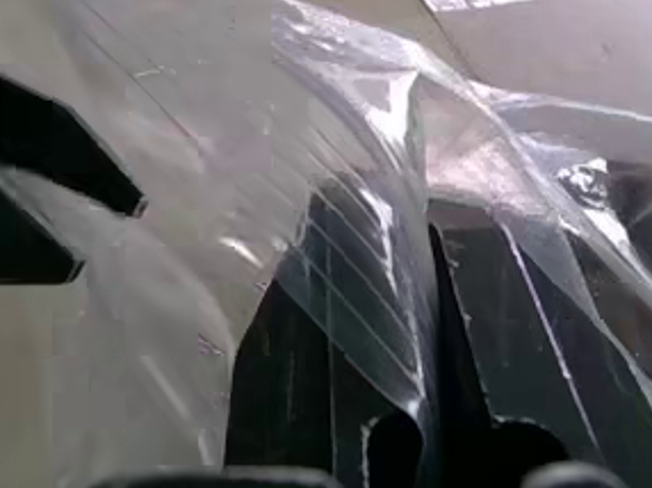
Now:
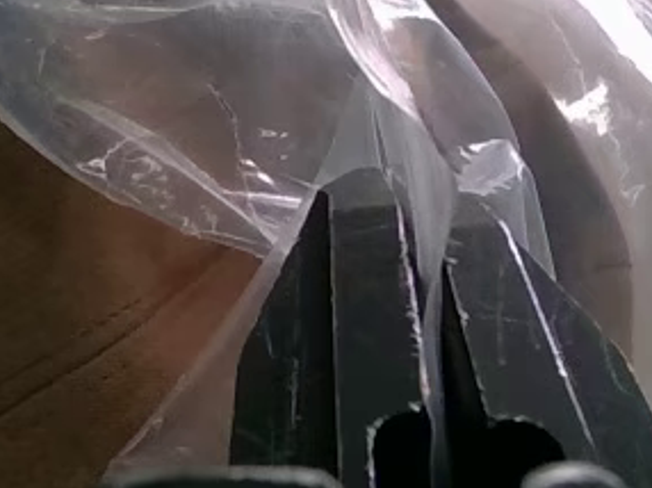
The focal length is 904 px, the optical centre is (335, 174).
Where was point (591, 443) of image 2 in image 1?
on the gripper
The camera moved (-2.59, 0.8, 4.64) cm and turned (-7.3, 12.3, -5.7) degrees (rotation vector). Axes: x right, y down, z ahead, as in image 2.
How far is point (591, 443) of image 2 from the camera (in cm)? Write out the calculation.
Match in image 1: it moves with the camera, so can't triangulate
Depth: about 6.3 cm
